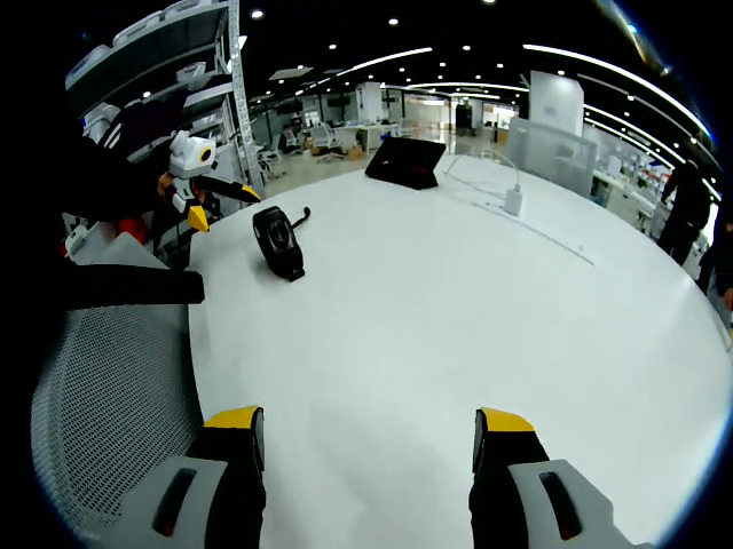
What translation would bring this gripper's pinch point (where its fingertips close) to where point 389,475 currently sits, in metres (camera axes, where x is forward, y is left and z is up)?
(0.009, -0.011, -0.068)

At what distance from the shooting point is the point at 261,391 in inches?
7.47

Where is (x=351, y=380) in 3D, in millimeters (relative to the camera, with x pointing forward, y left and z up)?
(196, 15, -76)

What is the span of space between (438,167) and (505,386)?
705 millimetres

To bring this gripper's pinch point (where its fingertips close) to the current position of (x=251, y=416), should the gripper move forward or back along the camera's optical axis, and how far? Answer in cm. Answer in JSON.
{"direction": "back", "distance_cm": 4.2}

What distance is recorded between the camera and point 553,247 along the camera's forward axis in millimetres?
315

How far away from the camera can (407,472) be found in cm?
13.4

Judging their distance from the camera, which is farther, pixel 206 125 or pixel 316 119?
pixel 316 119

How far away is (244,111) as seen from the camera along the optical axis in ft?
2.609

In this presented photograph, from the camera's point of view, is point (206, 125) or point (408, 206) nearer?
point (408, 206)

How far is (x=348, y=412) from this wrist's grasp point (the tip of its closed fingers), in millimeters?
62

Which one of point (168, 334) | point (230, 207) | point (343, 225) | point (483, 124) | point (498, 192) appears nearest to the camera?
point (168, 334)

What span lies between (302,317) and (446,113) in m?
6.410

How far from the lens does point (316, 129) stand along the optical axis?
12.327ft

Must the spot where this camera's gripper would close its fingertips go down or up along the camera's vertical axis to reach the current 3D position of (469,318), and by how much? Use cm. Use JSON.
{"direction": "up", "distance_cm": 3.4}

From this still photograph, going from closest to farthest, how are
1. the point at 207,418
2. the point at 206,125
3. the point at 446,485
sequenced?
the point at 446,485 < the point at 207,418 < the point at 206,125

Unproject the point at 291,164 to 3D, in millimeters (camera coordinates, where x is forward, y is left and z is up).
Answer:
(3731, 1372, 2254)

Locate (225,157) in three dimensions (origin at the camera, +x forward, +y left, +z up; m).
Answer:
(1.071, 0.835, 0.778)

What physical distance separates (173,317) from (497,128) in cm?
608.3

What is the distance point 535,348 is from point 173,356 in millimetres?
408

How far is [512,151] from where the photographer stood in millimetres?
847

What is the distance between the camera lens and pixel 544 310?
22.5 cm

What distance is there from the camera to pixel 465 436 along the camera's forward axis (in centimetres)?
14.8

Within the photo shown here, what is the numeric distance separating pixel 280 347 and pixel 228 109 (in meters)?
1.773

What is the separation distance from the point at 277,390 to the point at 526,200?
611 millimetres

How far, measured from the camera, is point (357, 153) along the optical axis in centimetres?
357.7

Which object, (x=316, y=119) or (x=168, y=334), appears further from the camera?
(x=316, y=119)
